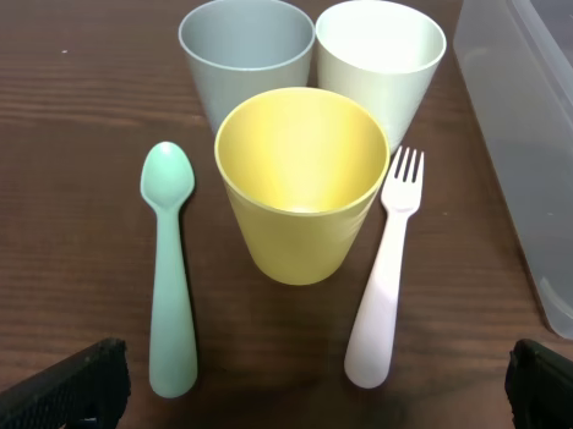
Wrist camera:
To reach the mint-green spoon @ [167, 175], the hand has to go left.
To line the gripper up with the yellow cup @ [303, 142] in its own frame, it must move 1.8 cm up.
The pale fork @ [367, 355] is positioned to the gripper's right.
Measured from the fingertips, the white cup @ [381, 48] is 22.6 cm away.
